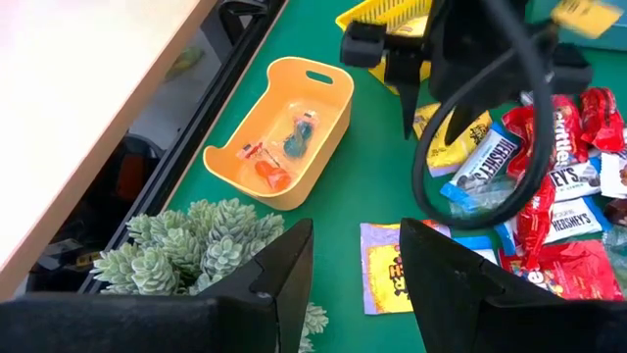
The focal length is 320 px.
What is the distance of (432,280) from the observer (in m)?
0.078

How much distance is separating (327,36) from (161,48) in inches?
9.42

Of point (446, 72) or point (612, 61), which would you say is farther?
point (612, 61)

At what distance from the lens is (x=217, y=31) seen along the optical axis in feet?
1.630

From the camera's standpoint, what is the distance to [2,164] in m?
0.399

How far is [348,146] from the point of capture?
0.349 metres

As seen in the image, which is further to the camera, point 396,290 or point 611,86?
point 611,86

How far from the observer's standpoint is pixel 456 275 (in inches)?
2.63

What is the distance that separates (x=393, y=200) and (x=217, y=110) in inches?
9.76

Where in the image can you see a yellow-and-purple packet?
[386,284]

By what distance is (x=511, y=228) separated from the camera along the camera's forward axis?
0.265 meters

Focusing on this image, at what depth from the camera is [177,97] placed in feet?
3.710

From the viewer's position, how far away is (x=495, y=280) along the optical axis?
0.207 feet

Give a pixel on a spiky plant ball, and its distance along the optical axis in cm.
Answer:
(196, 244), 18.3 cm

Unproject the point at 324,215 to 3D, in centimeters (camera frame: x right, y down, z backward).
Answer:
(0.8, 3.6, -31.7)

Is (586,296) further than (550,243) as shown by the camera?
No

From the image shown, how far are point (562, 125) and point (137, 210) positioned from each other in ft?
1.430

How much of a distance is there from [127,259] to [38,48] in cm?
54.1

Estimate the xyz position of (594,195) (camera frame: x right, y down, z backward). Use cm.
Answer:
(24.4, 1.4, -27.6)
